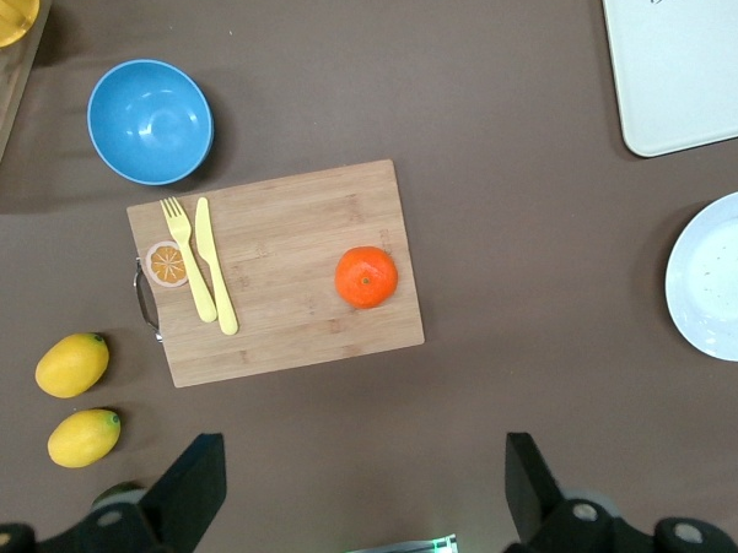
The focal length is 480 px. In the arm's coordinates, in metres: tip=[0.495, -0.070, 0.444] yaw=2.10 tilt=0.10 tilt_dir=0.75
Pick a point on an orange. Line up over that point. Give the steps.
Orange: at (366, 274)
Spot straight below the gripper: (380, 253)
Offset right in the picture ~ -0.016 m
Offset up in the picture ~ -0.020 m
Picture right, in the arm's axes = (cos(yaw), sin(yaw)) = (cos(2.10), sin(2.10)) = (-0.505, 0.863)
Picture up, in the arm's axes = (-sin(yaw), cos(yaw)) = (-0.863, -0.505)
Move = offset right * picture right + offset up * picture up = -0.016 * (-0.505, 0.863) + (-0.020) * (-0.863, -0.505) = (0.025, -0.004) m
Target = tip + move = (0.495, -0.070) + (0.025, -0.004) = (0.520, -0.074) m
Distance to move = sqrt(0.025**2 + (-0.004)**2) = 0.025 m
Lined up to begin with (within 0.02 m)? 0.025 >= 0.02, so no
